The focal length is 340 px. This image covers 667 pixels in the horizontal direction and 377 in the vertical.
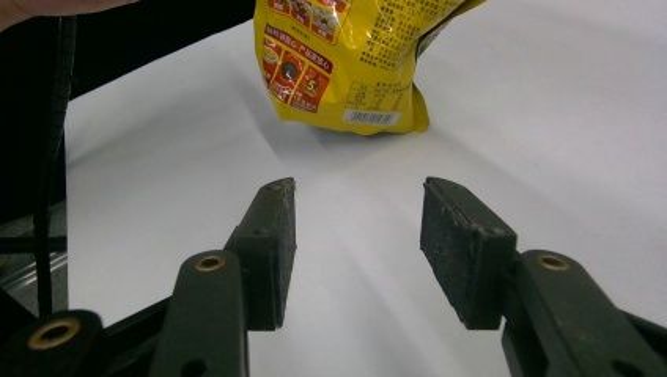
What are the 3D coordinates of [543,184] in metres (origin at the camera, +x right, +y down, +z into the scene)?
(0.113, -0.002, 0.182)

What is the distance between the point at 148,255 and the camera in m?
0.211

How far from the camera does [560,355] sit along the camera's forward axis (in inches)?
1.95

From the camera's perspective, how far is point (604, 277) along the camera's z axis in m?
0.146

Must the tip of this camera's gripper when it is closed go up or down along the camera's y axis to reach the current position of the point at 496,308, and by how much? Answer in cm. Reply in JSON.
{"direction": "down", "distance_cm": 2.0}

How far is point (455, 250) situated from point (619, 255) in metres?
0.122

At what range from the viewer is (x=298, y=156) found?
0.239 metres

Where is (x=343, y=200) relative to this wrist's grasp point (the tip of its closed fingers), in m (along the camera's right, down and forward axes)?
(-0.002, 0.001, 0.094)

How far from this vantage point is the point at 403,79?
7.52 inches

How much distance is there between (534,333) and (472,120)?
0.185 metres

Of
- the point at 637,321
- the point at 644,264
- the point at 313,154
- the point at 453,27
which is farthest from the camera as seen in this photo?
the point at 453,27

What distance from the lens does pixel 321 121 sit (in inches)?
8.04

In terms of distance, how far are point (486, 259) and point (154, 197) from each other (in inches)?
9.25

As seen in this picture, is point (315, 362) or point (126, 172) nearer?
point (315, 362)

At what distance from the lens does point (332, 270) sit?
0.583ft

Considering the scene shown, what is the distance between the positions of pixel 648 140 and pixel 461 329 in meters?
0.151

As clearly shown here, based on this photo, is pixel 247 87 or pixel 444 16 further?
pixel 247 87

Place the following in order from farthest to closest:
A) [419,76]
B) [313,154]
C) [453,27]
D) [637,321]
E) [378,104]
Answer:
1. [453,27]
2. [419,76]
3. [313,154]
4. [378,104]
5. [637,321]

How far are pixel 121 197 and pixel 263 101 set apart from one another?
13.2 centimetres

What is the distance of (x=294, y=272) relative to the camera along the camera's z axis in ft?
0.598

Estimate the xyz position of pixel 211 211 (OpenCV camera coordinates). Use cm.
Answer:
(-7.9, 1.5, 22.4)

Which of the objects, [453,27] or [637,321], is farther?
[453,27]

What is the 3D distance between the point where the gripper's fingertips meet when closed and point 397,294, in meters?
0.070

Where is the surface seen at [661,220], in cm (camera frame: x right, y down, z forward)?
(15.1, 1.5, 15.7)

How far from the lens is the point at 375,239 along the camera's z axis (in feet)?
0.604

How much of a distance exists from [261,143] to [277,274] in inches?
7.61

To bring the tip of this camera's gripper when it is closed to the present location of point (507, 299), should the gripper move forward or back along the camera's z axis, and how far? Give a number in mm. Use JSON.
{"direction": "back", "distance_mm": 42}
